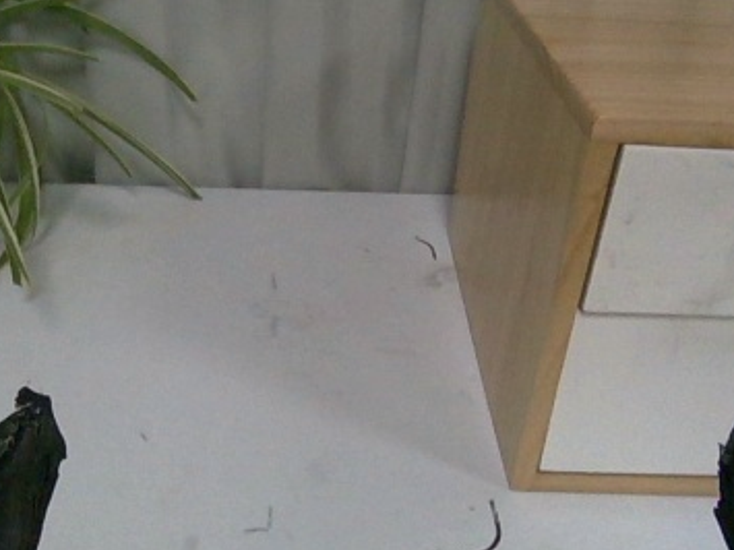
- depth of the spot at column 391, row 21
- about 24 inches
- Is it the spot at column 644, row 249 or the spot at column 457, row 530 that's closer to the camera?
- the spot at column 644, row 249
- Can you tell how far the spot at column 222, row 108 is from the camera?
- about 26 inches
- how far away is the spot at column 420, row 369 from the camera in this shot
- about 21 inches
